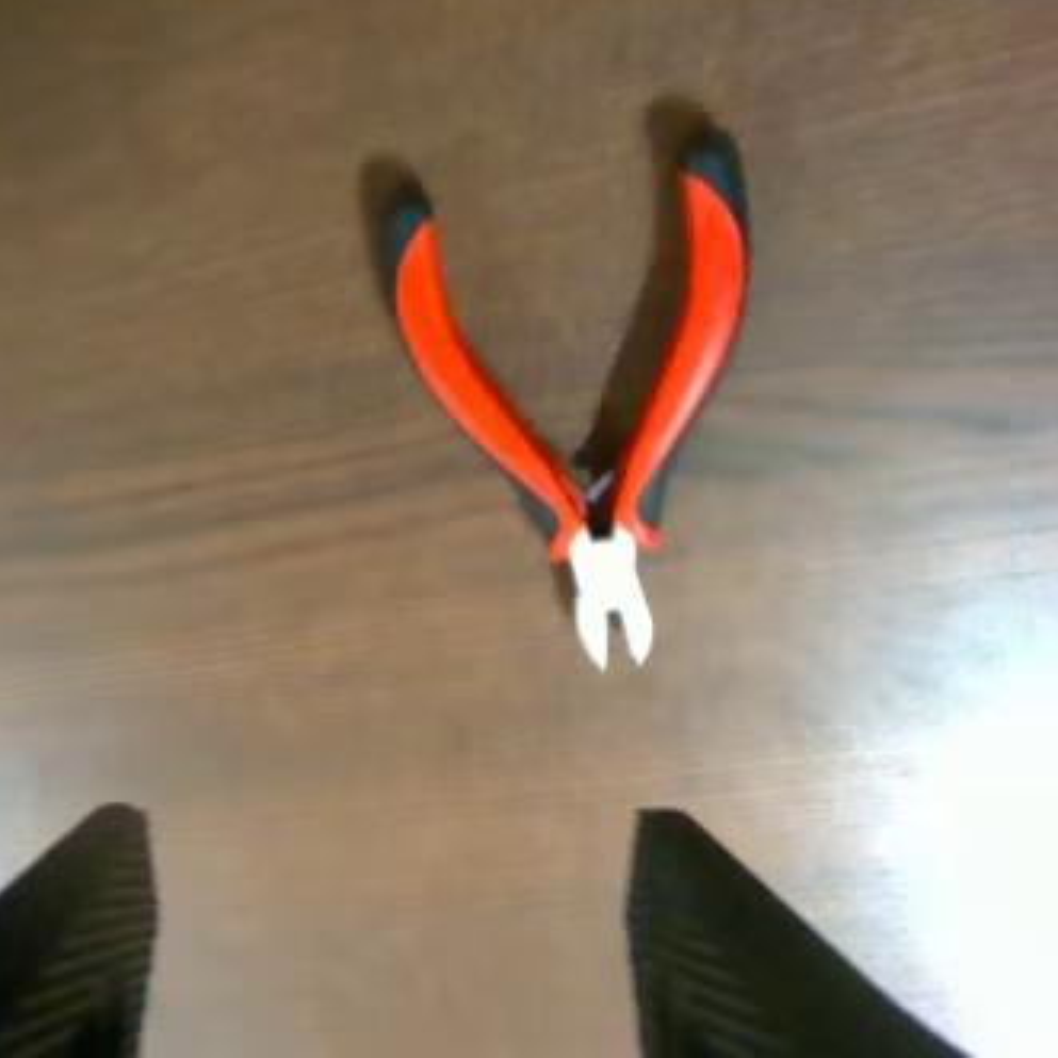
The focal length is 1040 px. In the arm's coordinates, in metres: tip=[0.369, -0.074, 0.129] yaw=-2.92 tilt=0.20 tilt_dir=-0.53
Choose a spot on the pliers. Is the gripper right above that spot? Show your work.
Pliers: pixel (599, 525)
Spot straight below the gripper: (486, 457)
Error right in the image ≈ 0.025 m
Error up in the image ≈ -0.012 m
Image right, in the arm's axes = (cos(yaw), sin(yaw)) = (cos(-2.92), sin(-2.92)) = (-0.976, -0.220)
Image up, in the arm's axes = (-sin(yaw), cos(yaw)) = (0.220, -0.976)
Move = error right · image right + error up · image up = 0.025 · (-0.976, -0.220) + (-0.012) · (0.220, -0.976) = (-0.027, 0.006) m
Goal = tip + move = (0.369, -0.074) + (-0.027, 0.006) = (0.342, -0.068) m
Distance to move = √((-0.027)² + 0.006²) = 0.028 m
Lined up (within 0.02 m)? 0.028 ≥ 0.02, so no
